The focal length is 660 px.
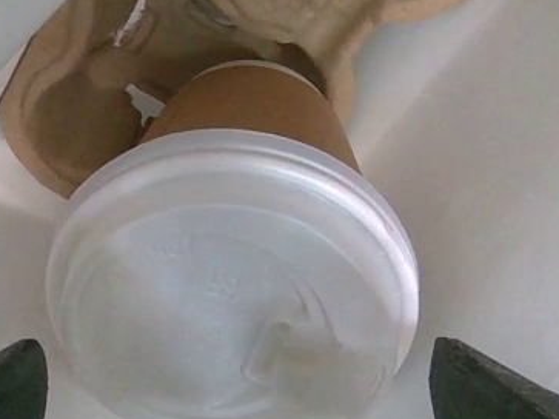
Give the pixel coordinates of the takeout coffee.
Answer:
(233, 284)

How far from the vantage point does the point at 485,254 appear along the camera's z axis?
23.9 centimetres

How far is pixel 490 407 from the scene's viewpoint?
0.359ft

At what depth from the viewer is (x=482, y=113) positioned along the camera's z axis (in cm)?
23.5

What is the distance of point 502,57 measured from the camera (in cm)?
23.1

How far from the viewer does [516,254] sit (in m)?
0.235

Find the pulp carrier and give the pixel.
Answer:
[204, 22]
